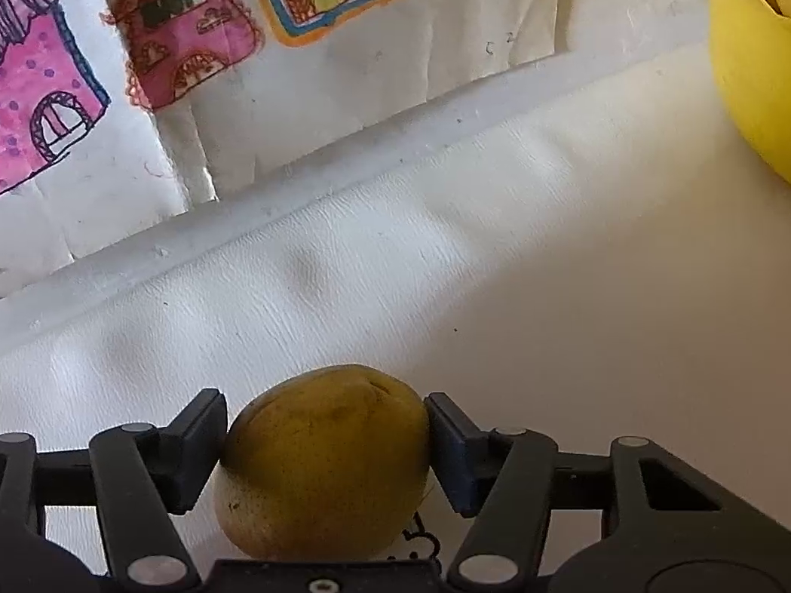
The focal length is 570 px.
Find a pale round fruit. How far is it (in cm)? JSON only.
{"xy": [327, 459], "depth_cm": 11.1}
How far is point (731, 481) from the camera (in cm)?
14.2
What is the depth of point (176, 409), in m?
0.204
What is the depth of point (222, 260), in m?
0.242
